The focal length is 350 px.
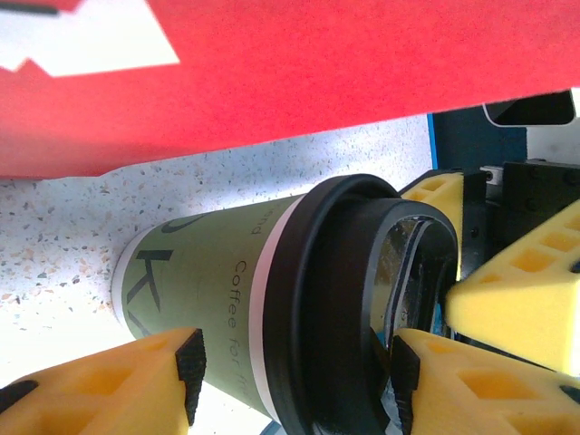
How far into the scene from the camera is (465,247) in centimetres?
18.2

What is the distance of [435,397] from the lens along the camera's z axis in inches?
2.55

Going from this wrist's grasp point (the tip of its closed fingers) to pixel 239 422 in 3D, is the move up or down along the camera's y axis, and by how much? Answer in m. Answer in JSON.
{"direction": "down", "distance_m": 0.093}

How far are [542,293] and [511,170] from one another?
0.088 meters

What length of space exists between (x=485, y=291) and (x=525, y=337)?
0.018 metres

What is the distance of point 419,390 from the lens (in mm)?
73

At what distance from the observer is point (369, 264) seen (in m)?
0.083

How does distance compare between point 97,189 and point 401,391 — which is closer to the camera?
point 401,391

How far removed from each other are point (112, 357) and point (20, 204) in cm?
9.3

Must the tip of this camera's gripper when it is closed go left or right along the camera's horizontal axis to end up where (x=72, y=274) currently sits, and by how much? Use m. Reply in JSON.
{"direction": "left", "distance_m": 0.091}

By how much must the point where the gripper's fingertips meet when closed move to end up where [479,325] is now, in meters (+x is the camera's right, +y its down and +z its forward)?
(0.060, 0.001, 0.020)

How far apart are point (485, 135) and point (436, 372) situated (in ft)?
2.012

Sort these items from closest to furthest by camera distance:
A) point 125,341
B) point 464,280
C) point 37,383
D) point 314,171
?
point 37,383, point 464,280, point 125,341, point 314,171

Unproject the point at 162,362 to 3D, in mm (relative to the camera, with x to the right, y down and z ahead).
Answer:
(-26, 29, 71)

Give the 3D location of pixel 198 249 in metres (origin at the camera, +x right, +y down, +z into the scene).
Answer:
(-0.031, 0.011, 0.119)

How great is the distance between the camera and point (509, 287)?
0.348 feet

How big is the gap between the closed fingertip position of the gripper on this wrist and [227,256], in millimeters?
33

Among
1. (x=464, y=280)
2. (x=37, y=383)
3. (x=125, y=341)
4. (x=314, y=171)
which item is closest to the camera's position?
(x=37, y=383)

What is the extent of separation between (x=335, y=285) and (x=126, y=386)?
4.8 cm

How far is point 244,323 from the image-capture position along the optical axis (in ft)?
0.302

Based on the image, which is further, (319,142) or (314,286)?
(319,142)

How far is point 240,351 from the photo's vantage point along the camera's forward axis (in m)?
0.093

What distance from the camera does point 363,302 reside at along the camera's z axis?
8.0 cm

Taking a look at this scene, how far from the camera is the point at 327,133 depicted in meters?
0.311

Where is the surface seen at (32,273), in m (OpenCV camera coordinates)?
(-0.099, 0.021, 0.133)

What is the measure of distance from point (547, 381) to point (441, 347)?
0.064ft
